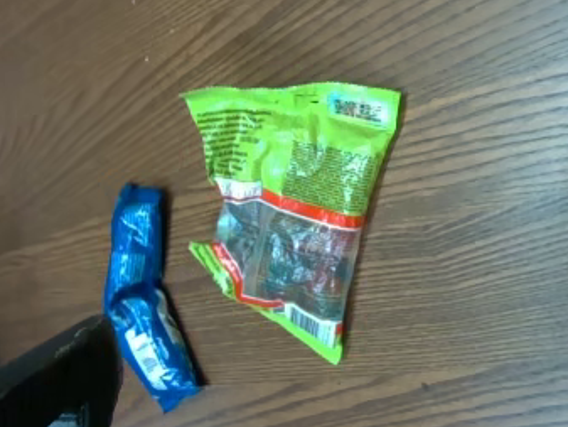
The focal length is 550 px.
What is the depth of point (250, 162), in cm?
36.8
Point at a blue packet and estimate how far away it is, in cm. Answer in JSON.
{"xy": [152, 343], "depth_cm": 43.9}
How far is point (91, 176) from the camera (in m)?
0.510
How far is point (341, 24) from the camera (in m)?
0.369
